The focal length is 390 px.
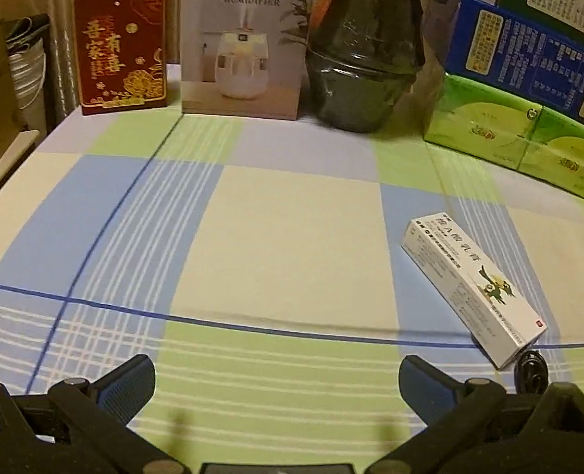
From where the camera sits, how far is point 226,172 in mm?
334

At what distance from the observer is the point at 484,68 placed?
1.174ft

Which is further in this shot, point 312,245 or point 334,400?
point 312,245

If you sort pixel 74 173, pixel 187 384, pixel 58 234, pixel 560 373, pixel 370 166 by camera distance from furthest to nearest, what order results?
1. pixel 370 166
2. pixel 74 173
3. pixel 58 234
4. pixel 560 373
5. pixel 187 384

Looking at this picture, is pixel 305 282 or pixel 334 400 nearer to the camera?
pixel 334 400

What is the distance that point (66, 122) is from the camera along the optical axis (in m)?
0.378

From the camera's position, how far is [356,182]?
1.139ft

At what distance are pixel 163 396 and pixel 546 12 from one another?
1.598 ft

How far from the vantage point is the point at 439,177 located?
0.378m

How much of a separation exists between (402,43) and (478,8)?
9.5 cm

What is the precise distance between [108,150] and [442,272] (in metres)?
0.313

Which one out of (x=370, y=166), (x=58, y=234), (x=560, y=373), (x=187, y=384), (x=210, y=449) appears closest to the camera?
(x=210, y=449)

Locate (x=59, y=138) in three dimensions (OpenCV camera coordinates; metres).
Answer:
(-0.245, -0.109, 0.351)

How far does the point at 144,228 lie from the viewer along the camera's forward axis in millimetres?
270

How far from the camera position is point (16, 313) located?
200 millimetres

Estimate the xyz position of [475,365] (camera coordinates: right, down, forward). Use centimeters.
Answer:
(11.7, 8.0, 21.8)

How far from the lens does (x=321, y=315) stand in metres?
0.235

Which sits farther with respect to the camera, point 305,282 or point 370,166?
point 370,166

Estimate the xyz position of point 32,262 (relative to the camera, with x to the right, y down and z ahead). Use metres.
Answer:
(-0.184, 0.015, 0.231)

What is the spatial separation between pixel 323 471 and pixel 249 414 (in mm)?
136

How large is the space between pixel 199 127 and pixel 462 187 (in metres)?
0.278

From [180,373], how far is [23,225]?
186mm

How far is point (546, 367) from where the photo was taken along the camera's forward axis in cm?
20.6
